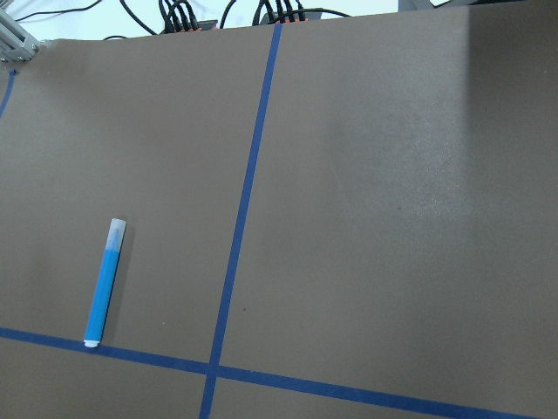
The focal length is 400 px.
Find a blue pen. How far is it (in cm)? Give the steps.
Pixel: (99, 307)
Endpoints: (90, 346), (120, 220)
Span in pixels = √((120 − 90)² + (346 − 220)²) = 130 px
Actual span ≈ 13.2 cm
Distance = focal length × actual span / span in pixels = 400 × 13.2 / 130 = 40.6 cm
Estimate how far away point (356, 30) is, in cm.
46.2
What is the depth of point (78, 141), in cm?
51.6
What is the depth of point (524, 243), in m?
0.340
